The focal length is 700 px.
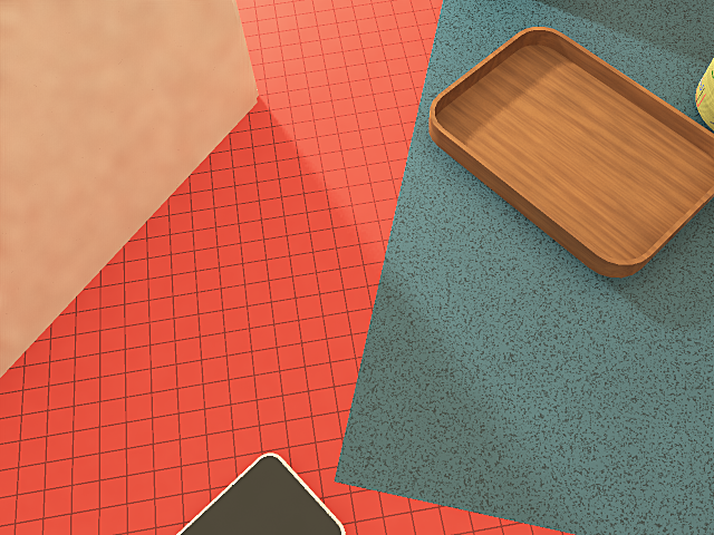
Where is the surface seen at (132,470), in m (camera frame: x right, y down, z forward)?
(-0.143, 0.129, 0.442)

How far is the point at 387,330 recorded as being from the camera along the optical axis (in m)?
0.478

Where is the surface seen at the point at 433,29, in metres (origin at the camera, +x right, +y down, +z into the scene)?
(0.067, -0.208, 0.607)

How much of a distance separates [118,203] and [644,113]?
1.336ft

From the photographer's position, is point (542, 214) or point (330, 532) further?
point (542, 214)

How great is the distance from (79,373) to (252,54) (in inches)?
11.95

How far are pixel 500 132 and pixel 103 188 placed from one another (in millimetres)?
300

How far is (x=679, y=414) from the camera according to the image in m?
0.444

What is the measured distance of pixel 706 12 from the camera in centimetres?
60.2

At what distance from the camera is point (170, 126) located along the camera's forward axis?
49.4 centimetres

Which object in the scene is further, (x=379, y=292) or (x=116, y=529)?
(x=379, y=292)

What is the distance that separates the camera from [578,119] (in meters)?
0.551

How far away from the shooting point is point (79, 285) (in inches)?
19.59

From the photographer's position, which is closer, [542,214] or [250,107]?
[542,214]

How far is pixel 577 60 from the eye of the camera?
57.3cm

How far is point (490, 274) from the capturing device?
1.624 feet

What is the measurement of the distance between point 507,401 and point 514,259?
10.6 cm

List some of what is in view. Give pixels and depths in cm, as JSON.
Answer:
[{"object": "tray", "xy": [577, 148], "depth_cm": 53.8}]
